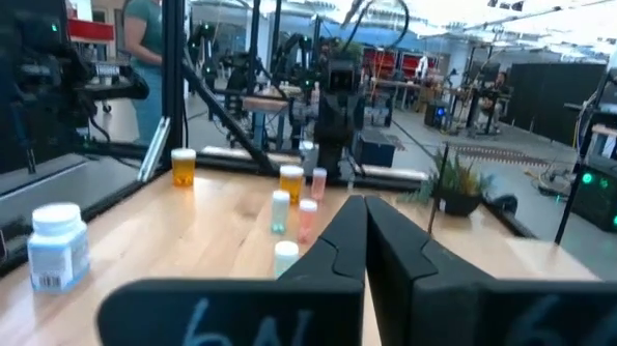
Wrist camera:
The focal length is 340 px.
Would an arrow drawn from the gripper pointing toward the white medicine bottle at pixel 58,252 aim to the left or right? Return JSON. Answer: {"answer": "left"}
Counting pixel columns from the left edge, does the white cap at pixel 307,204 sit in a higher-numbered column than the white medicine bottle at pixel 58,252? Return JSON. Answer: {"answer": "yes"}
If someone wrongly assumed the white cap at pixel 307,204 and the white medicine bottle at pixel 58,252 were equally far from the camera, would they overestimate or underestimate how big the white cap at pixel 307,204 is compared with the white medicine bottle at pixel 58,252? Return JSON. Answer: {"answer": "underestimate"}
